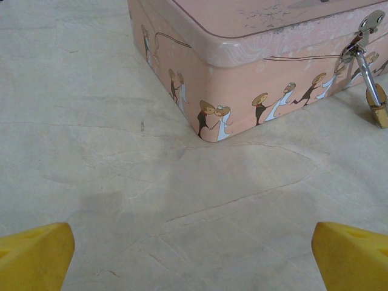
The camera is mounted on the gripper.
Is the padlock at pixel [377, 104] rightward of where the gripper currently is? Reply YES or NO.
YES
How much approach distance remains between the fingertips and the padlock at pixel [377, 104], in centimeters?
It's 11.4cm.
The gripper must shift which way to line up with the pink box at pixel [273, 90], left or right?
Confirmed: right.
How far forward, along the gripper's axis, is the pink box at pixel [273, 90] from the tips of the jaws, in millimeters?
102mm in the pointing direction.
